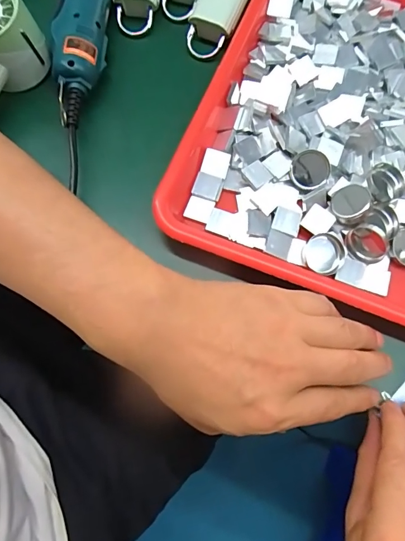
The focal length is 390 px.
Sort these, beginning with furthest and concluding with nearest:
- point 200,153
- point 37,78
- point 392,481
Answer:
point 37,78, point 200,153, point 392,481

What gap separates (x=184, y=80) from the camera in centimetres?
34.7

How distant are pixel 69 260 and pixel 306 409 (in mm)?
158

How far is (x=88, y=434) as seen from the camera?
0.41 meters

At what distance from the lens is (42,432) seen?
39.7cm

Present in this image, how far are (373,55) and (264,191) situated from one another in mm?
166

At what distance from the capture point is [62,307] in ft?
0.71

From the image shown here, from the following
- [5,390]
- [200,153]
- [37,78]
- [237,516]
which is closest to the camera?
[200,153]

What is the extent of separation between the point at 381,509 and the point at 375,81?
321 millimetres

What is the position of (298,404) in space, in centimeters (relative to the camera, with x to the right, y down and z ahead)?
(5.6, 7.6, 22.5)

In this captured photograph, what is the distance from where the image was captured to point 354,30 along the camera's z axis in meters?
0.34

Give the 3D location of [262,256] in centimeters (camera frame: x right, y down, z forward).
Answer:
(4.4, -1.1, 28.3)

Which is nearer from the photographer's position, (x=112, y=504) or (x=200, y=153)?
(x=200, y=153)

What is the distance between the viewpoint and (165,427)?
0.43m

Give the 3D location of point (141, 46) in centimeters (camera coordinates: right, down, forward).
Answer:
(-5.7, -21.0, 36.7)

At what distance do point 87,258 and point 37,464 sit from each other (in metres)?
0.26

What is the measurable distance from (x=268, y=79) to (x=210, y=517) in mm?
996

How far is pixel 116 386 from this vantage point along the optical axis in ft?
1.43

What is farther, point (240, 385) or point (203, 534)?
point (203, 534)

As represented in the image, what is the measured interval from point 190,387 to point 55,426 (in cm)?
24.2

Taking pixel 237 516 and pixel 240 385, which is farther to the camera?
pixel 237 516

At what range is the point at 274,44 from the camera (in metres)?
0.34

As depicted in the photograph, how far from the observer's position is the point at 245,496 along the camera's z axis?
968 millimetres
